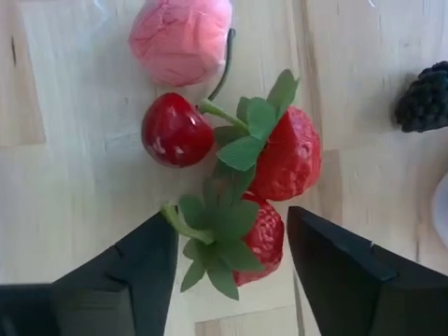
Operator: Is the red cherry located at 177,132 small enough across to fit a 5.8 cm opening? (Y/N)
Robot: Y.
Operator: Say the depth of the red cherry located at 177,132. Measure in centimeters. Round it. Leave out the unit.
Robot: 10
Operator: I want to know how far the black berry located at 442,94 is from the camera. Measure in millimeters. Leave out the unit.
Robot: 106
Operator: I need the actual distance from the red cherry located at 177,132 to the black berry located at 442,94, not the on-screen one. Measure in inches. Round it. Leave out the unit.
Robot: 4
